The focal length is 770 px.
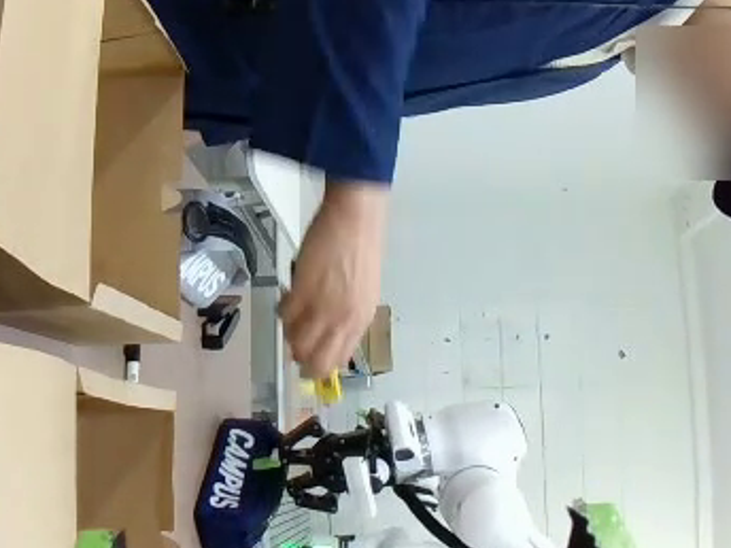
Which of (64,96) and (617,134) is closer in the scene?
(64,96)

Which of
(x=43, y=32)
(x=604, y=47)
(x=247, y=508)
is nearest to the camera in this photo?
(x=43, y=32)

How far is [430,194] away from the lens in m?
4.035

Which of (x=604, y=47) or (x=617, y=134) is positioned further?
(x=617, y=134)

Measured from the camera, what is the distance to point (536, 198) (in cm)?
398.9

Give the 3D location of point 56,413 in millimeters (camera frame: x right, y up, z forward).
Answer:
(-158, -70, 368)

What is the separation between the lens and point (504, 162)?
3822 millimetres

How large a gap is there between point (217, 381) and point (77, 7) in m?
0.694

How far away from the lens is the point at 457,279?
12.807 feet

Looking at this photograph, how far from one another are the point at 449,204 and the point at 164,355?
329.8 cm

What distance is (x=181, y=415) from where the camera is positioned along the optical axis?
33.49 inches

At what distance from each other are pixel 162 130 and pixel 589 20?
0.414 m

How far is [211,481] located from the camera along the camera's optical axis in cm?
92.1

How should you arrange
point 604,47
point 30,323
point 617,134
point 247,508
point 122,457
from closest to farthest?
point 30,323 < point 122,457 < point 604,47 < point 247,508 < point 617,134

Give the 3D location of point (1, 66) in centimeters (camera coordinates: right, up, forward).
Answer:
(-14.1, 8.4, 27.2)

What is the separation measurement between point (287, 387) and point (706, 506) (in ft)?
7.637

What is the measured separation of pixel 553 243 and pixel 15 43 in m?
3.796

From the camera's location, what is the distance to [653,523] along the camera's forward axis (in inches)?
135.91

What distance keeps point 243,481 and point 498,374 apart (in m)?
2.932

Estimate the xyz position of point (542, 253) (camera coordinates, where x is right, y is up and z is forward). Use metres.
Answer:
(0.915, 0.111, 3.908)

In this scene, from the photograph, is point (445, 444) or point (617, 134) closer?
point (445, 444)

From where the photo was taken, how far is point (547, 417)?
12.067ft

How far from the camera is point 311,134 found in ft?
1.924
